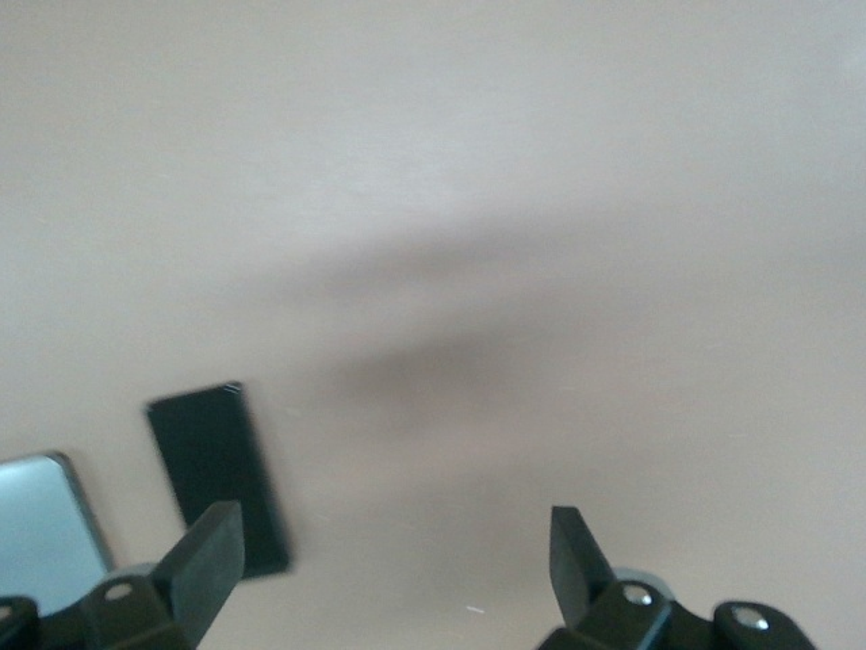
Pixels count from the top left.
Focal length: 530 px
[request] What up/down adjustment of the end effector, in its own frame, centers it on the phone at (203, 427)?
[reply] down: 0.041 m
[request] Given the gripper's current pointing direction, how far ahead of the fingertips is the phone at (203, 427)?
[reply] around 0.223 m
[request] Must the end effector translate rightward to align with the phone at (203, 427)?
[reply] nope
